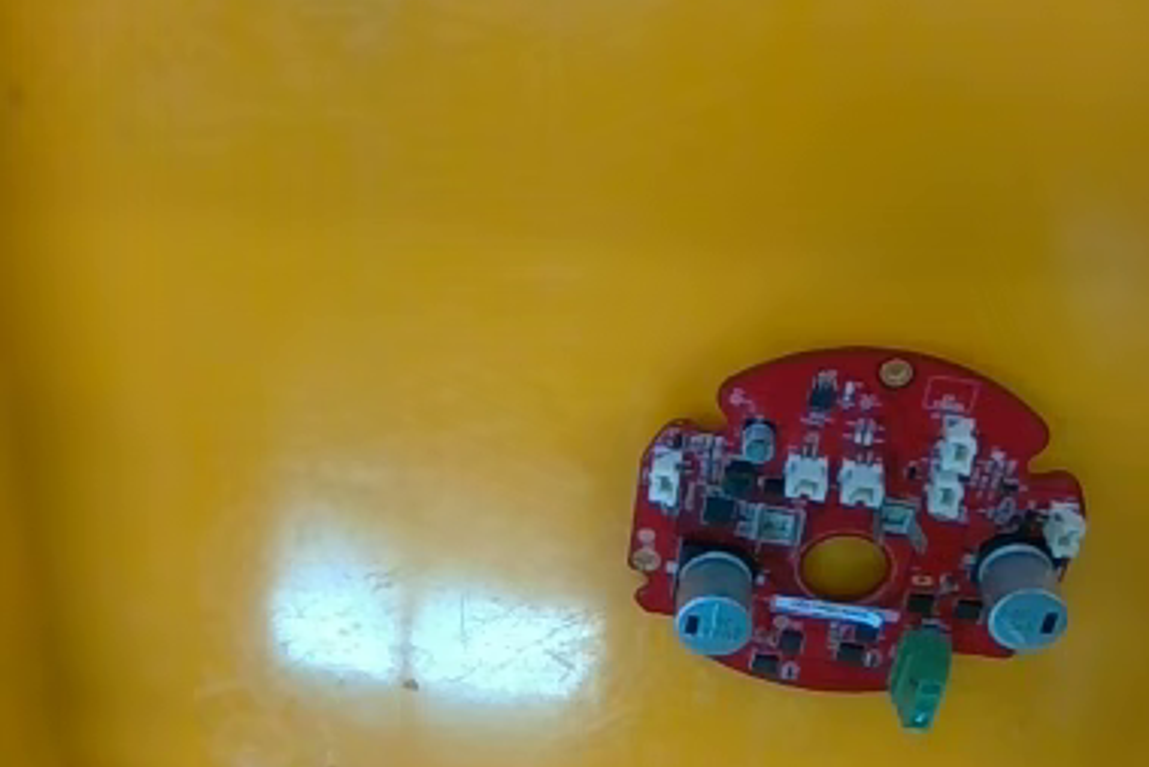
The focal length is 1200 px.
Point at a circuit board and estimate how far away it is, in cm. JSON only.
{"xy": [938, 468], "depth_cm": 23.5}
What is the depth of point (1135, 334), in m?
0.239
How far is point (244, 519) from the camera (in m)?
0.259
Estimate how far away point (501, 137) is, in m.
0.226
